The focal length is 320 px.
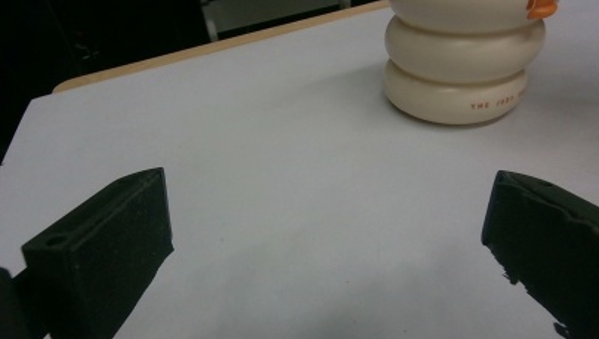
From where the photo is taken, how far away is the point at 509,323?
134 millimetres

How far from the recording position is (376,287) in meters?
0.152

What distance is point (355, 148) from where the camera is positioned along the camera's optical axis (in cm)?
23.0

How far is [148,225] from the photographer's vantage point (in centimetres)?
8.0

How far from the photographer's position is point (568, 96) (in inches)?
9.81

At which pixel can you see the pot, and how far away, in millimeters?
(462, 58), 199 millimeters

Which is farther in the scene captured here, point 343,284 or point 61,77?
point 61,77

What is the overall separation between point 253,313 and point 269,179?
0.089 m

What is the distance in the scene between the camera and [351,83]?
11.81 inches

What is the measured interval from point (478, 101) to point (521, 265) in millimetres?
167

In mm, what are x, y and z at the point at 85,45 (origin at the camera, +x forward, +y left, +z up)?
(1595, 1083, 628)

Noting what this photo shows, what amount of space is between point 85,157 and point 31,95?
1.134m

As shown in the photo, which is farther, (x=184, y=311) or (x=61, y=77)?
(x=61, y=77)

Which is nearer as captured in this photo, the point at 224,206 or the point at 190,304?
the point at 190,304

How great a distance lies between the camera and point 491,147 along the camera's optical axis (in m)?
0.216

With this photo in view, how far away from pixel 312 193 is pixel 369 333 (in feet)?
0.287

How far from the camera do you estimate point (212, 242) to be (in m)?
0.181

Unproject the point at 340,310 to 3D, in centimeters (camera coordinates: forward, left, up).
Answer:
(14.6, -1.9, -6.4)
